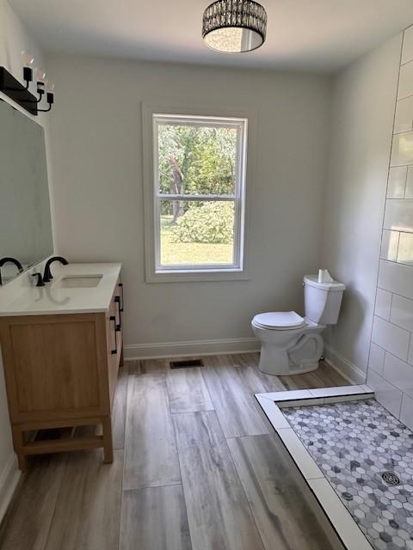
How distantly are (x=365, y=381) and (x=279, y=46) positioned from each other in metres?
2.48

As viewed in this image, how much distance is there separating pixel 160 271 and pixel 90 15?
1.81 m

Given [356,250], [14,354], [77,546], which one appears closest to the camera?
[77,546]

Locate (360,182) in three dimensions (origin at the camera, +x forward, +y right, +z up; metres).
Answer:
(2.70, 1.16, 0.70)

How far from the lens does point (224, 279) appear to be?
10.5 ft

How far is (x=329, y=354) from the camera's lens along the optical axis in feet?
10.4

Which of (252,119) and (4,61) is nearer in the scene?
(4,61)

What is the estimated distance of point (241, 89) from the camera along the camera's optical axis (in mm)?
2916

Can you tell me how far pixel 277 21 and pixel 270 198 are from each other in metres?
1.33

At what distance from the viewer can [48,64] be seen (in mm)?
2627

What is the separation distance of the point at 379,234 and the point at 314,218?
814 millimetres

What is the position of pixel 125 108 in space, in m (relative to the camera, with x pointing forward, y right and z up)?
(2.78, -0.63, 1.29)

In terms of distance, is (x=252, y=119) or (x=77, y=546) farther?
(x=252, y=119)

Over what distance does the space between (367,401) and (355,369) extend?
316mm

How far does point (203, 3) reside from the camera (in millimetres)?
1919

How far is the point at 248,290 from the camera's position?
128 inches

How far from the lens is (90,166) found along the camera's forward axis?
2.80m

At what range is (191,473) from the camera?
186 centimetres

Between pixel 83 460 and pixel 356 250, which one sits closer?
pixel 83 460

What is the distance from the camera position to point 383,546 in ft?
4.81

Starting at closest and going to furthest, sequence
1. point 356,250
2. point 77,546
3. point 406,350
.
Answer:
point 77,546 < point 406,350 < point 356,250

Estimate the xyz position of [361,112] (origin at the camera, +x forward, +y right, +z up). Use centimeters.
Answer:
(265, 115, 121)

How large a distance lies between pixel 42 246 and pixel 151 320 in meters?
1.15
